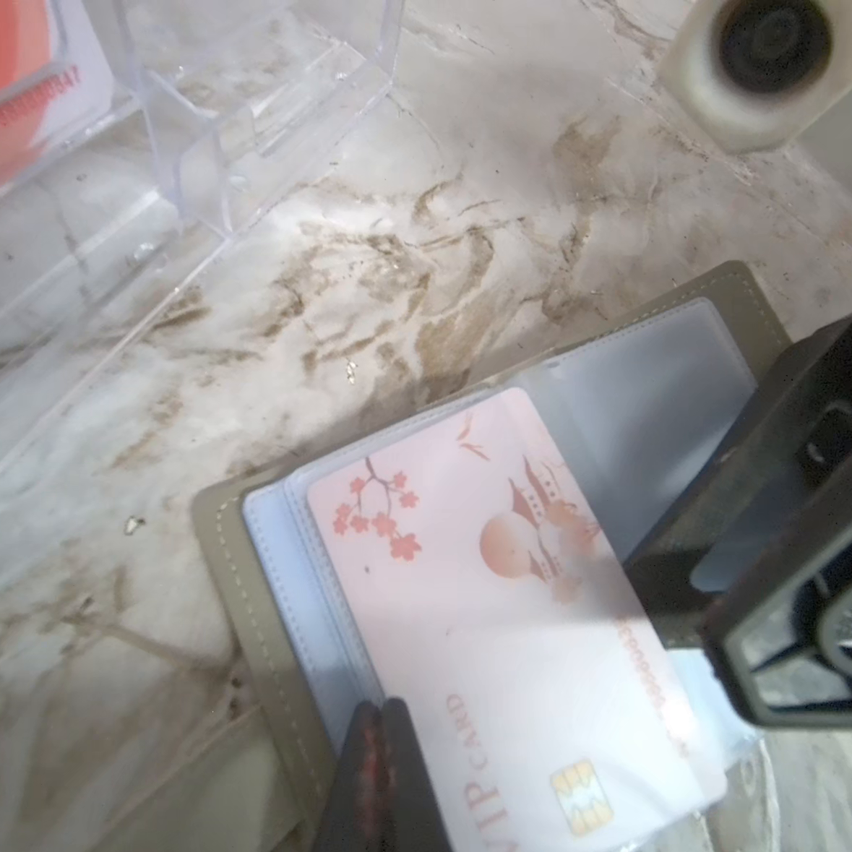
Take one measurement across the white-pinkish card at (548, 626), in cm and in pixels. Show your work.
Real size ~ 5.0 cm
Endpoints: (404, 698), (630, 586)
Size in the image = sqrt((630 - 404)**2 + (698 - 586)**2) = 252 px
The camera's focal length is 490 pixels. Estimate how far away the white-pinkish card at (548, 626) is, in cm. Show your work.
Distance from the camera = focal length * real size / size in the image = 490 * 5.0 / 252 = 9.7 cm
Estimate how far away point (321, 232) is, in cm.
14.2
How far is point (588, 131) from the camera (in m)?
0.207
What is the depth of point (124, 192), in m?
0.125
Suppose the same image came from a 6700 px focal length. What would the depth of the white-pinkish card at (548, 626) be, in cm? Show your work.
Distance from the camera = focal length * real size / size in the image = 6700 * 5.0 / 252 = 132.9 cm
